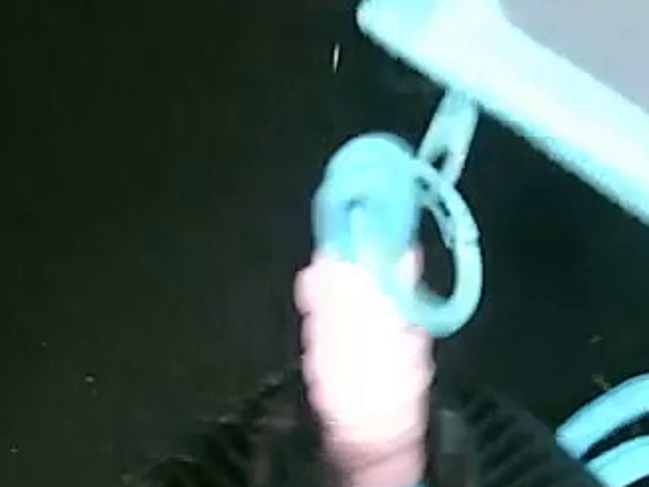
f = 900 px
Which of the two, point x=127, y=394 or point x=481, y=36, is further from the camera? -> point x=127, y=394
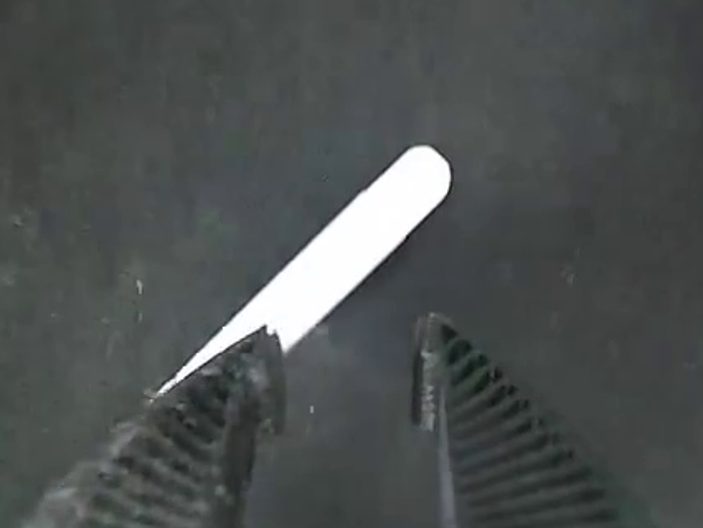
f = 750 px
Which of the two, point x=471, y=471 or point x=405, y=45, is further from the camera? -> point x=405, y=45
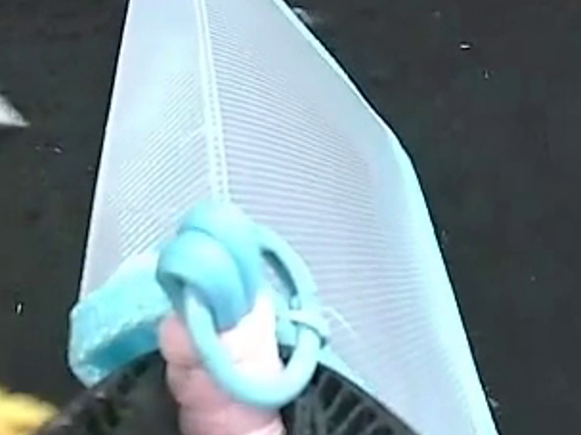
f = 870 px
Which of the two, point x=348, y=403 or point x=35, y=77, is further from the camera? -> point x=35, y=77
